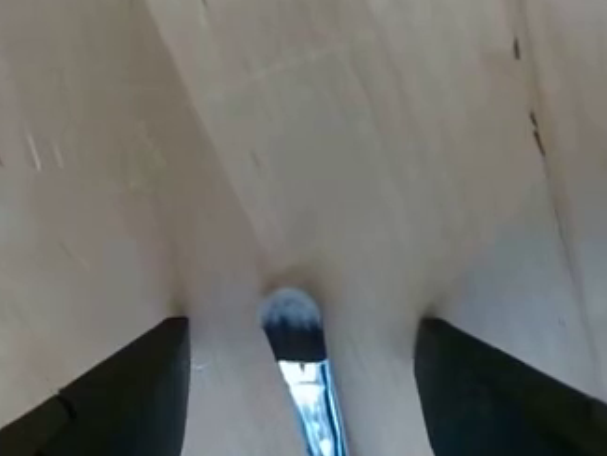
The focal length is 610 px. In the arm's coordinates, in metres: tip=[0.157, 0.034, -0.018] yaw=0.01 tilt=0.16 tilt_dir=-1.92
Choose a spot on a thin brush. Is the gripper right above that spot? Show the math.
Thin brush: at (290, 313)
Where the gripper would land: (311, 346)
Gap right in the picture ≈ -0.004 m
Gap up in the picture ≈ 0.008 m
Picture right, in the arm's axes = (cos(yaw), sin(yaw)) = (cos(0.01), sin(0.01)) = (1.000, 0.010)
Picture up, in the arm's axes = (-sin(yaw), cos(yaw)) = (-0.010, 1.000)
Move = gap right · picture right + gap up · picture up = -0.004 · (1.000, 0.010) + 0.008 · (-0.010, 1.000) = (-0.004, 0.008) m
New position = tip + move = (0.157, 0.034) + (-0.004, 0.008) = (0.153, 0.042) m
Length of the move = √((-0.004)² + 0.008²) = 0.009 m
Lined up (within 0.02 m)? 0.009 < 0.02, so yes
